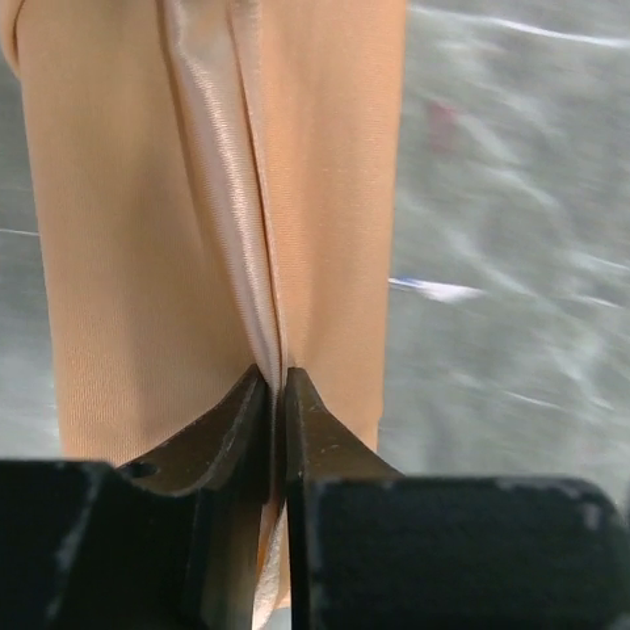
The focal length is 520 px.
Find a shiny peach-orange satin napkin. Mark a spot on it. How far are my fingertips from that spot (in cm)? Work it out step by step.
Where the fingertips would meet: pixel (278, 379), depth ~ 14.9 cm
Shiny peach-orange satin napkin: pixel (211, 137), depth ~ 12.4 cm
Forward = object depth - fingertip depth = 12.4 - 14.9 = -2.5 cm
Right of the fingertips ~ -1.5 cm
Down from the fingertips ~ -6.2 cm
Straight-line distance = sqrt(forward**2 + right**2 + down**2) = sqrt((-2.5)**2 + (-1.5)**2 + (-6.2)**2) = 6.9 cm
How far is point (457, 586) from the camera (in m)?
0.029
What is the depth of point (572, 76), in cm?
15.8
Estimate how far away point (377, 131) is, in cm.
14.1
